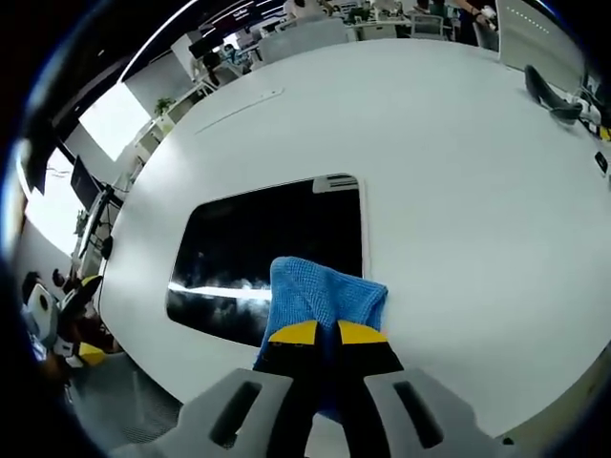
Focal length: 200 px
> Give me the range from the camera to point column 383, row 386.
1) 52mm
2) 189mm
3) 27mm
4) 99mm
1)
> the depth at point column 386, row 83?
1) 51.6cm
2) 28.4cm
2)
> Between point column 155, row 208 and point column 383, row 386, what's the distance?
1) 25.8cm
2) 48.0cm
2)
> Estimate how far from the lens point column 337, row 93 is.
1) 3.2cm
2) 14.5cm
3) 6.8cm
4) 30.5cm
4)
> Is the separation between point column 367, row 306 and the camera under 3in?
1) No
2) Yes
1)
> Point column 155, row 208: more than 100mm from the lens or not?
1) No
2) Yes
2)
